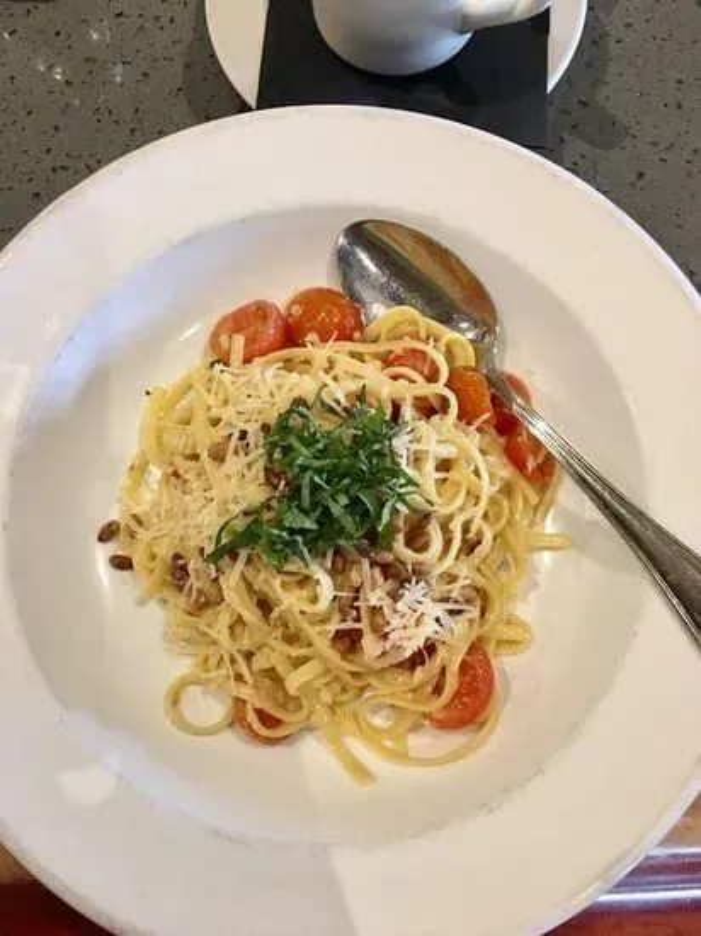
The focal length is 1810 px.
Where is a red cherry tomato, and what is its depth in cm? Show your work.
Pixel: (467, 693)
Endpoints: (446, 730), (487, 654)
Apparent size = sqrt((487 - 446)^2 + (730 - 654)^2) = 86 px
Real size ≈ 3.1 cm
Depth = focal length * real size / apparent size = 1810 * 3.1 / 86 = 65.2 cm
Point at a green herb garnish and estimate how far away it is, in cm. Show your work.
Pixel: (325, 485)
Endpoints: (213, 562), (402, 426)
Apparent size = sqrt((402 - 213)^2 + (562 - 426)^2) = 233 px
Real size ≈ 8.2 cm
Depth = focal length * real size / apparent size = 1810 * 8.2 / 233 = 63.7 cm
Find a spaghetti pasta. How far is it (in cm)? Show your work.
Pixel: (341, 598)
Endpoints: (228, 346), (450, 761)
Apparent size = sqrt((450 - 228)^2 + (761 - 346)^2) = 471 px
Real size ≈ 17.3 cm
Depth = focal length * real size / apparent size = 1810 * 17.3 / 471 = 66.5 cm
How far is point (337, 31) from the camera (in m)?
0.71
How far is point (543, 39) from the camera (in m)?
0.73
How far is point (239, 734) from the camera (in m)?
0.65
